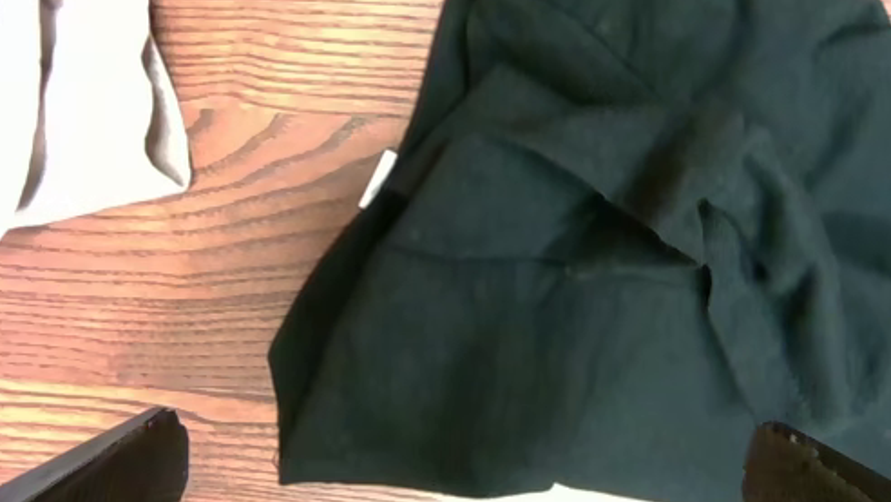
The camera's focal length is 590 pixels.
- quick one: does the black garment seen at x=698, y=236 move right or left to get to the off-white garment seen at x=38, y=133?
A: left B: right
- A: left
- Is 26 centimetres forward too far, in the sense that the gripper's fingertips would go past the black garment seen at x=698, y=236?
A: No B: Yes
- B: Yes
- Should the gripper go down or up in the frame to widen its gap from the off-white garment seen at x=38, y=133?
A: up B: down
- B: down
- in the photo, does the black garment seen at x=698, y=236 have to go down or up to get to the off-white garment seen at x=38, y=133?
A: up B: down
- A: up
